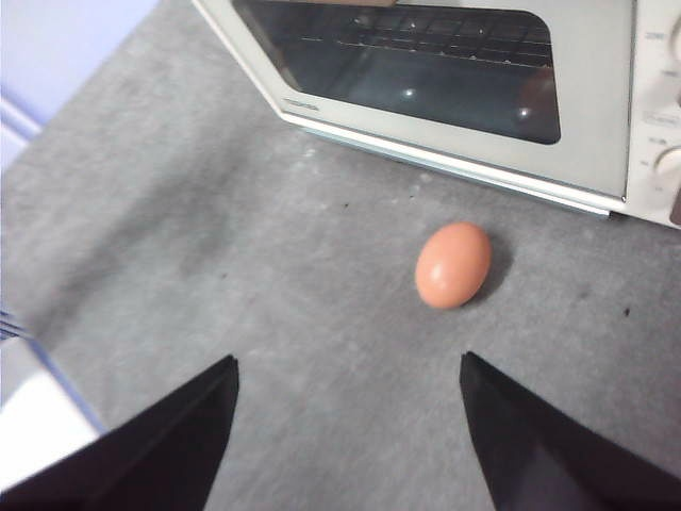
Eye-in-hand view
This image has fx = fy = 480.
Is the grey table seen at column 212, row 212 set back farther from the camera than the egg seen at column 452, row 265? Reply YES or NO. YES.
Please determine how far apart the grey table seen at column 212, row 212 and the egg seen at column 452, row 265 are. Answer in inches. roughly 10.3 in
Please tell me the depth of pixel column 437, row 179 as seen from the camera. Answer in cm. The depth is 37.3 cm.
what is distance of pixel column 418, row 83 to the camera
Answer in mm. Estimated at 387 mm.
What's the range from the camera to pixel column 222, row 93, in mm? The camera is 554 mm from pixel column 222, row 93.
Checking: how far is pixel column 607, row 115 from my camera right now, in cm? It's roughly 22.3 cm from the lens.
